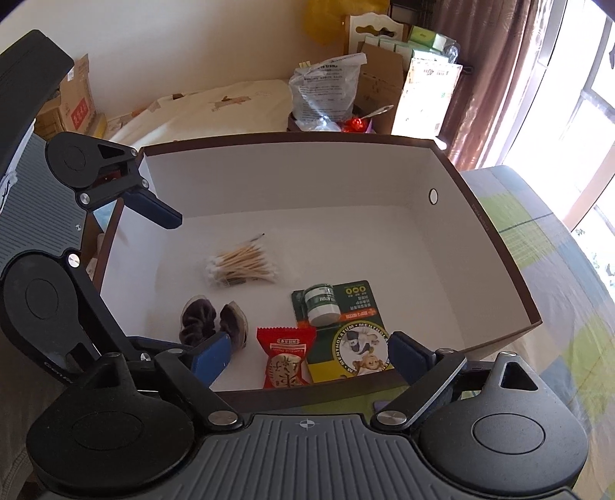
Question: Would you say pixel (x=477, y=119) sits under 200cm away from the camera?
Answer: Yes.

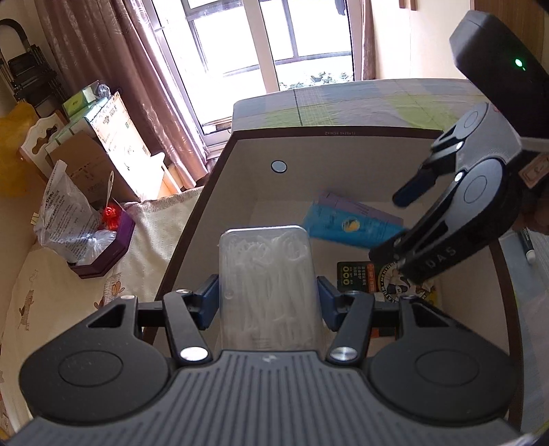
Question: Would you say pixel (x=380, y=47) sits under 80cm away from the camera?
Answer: No.

